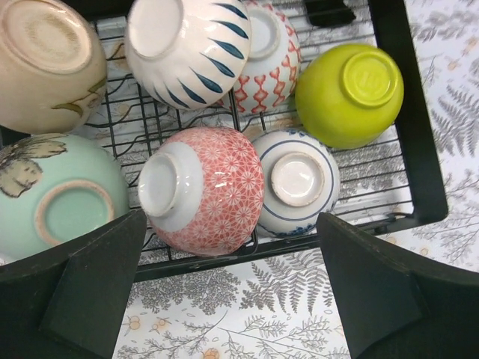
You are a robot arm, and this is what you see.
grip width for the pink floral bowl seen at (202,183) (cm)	9.6
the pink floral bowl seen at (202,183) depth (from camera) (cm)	20.5
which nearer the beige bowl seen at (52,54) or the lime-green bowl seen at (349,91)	beige bowl
